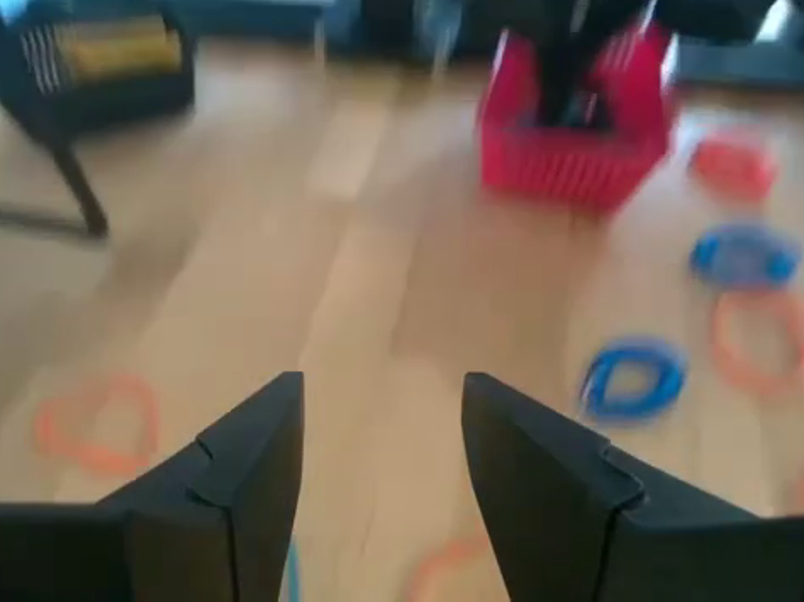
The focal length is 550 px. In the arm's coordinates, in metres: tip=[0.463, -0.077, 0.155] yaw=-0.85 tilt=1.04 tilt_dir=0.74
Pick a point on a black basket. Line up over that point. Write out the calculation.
Black basket: at (85, 107)
Spot straight below the gripper: (364, 586)
Error right in the image ≈ -0.198 m
Error up in the image ≈ 0.318 m
Image right, in the arm's axes = (cos(yaw), sin(yaw)) = (cos(-0.85), sin(-0.85)) = (0.660, -0.751)
Image up, in the arm's axes = (-sin(yaw), cos(yaw)) = (0.751, 0.660)
Move = error right × image right + error up × image up = -0.198 × (0.660, -0.751) + 0.318 × (0.751, 0.660) = (0.108, 0.359) m
Goal = tip + move = (0.463, -0.077) + (0.108, 0.359) = (0.571, 0.282) m
Length of the move = √(0.108² + 0.359²) = 0.375 m
Lined up before the move (within 0.02 m)? 0.375 ≥ 0.02, so no
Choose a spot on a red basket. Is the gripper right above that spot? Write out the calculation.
Red basket: at (580, 168)
Spot straight below the gripper: (364, 586)
Error right in the image ≈ 0.139 m
Error up in the image ≈ 0.220 m
Image right, in the arm's axes = (cos(yaw), sin(yaw)) = (cos(-0.85), sin(-0.85)) = (0.660, -0.751)
Image up, in the arm's axes = (-sin(yaw), cos(yaw)) = (0.751, 0.660)
Move = error right × image right + error up × image up = 0.139 × (0.660, -0.751) + 0.220 × (0.751, 0.660) = (0.257, 0.041) m
Goal = tip + move = (0.463, -0.077) + (0.257, 0.041) = (0.720, -0.036) m
Length of the move = √(0.257² + 0.041²) = 0.260 m
Lined up (within 0.02 m)? 0.260 ≥ 0.02, so no
